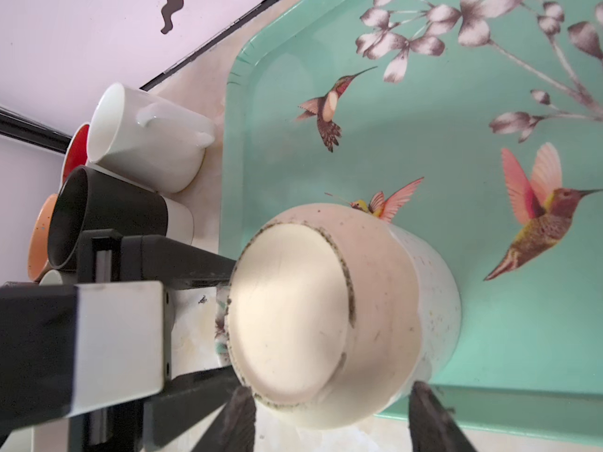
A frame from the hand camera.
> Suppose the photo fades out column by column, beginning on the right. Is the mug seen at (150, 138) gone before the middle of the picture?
no
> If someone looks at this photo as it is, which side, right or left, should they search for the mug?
left
